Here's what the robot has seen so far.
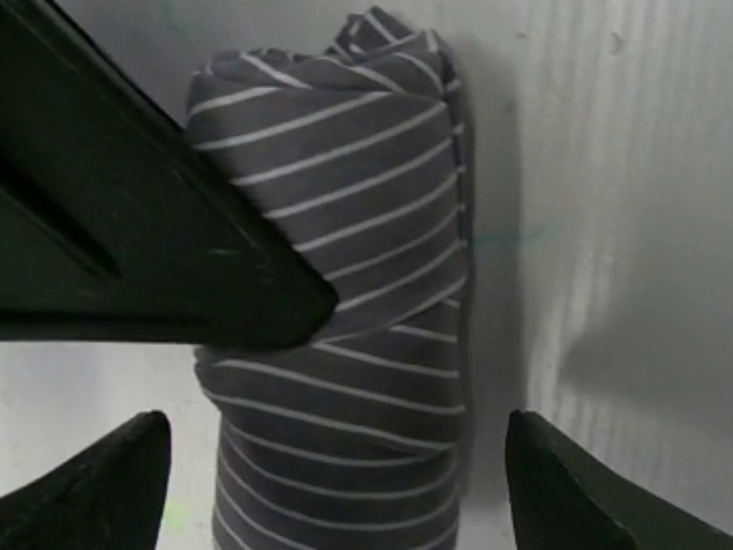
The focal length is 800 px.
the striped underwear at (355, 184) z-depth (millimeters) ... 133
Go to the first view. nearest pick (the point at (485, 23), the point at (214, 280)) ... point at (214, 280)
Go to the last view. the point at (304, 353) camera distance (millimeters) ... 140
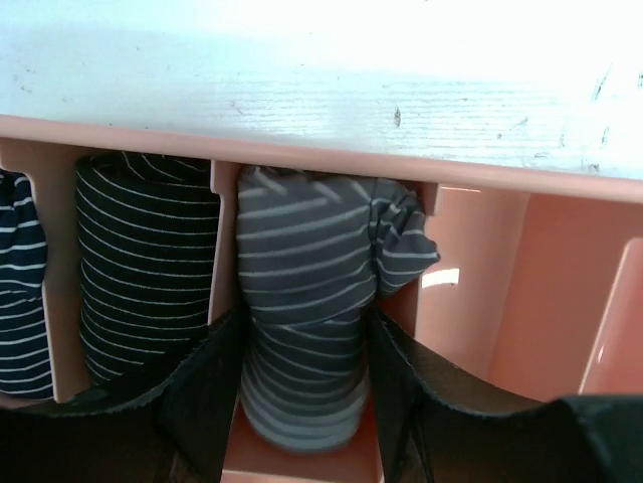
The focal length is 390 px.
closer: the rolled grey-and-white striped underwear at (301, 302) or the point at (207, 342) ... point at (207, 342)
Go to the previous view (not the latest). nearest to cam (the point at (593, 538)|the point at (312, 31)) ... point at (593, 538)
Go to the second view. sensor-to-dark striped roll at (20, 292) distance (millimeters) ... 140
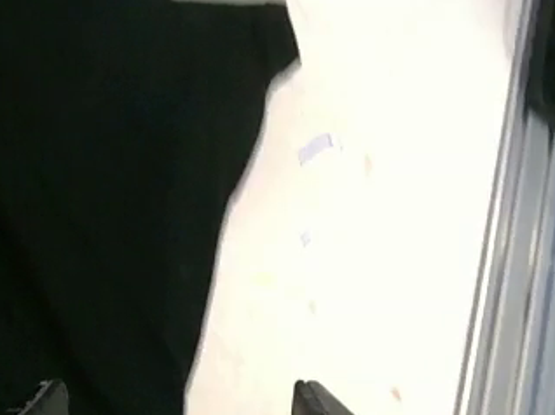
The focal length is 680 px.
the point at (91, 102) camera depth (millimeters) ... 246
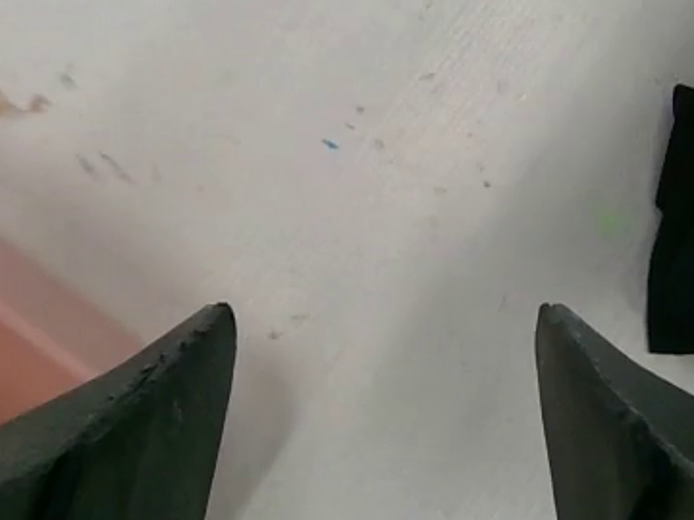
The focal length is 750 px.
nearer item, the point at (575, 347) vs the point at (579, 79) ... point at (575, 347)
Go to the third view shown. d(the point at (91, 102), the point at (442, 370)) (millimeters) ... 235
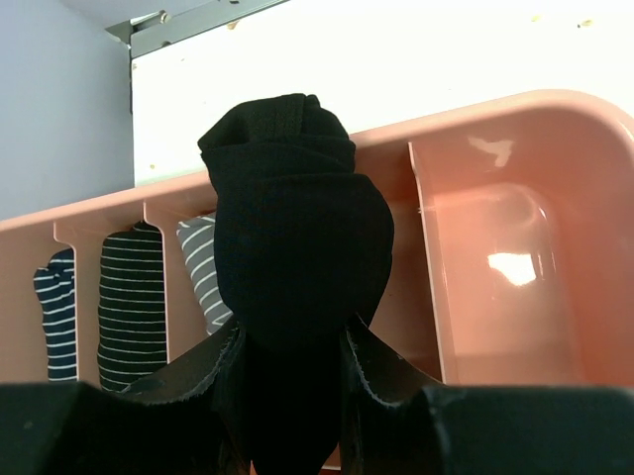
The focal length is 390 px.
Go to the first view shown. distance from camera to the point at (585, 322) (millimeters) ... 158
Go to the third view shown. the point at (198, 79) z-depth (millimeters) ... 275
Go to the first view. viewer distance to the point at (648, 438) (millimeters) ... 158
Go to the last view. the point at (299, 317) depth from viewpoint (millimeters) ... 104
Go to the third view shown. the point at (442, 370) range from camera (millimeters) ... 368
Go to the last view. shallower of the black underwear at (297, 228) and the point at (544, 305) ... black underwear at (297, 228)
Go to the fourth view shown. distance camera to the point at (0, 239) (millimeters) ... 308
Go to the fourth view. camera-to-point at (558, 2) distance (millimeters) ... 292
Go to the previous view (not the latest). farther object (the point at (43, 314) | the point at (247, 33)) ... point at (247, 33)
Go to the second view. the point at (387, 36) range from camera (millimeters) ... 159
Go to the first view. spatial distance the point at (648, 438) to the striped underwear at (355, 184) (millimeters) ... 80
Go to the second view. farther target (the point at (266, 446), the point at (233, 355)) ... point at (266, 446)
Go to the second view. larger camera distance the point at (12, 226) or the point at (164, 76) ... point at (164, 76)
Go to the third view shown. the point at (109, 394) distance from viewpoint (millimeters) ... 233
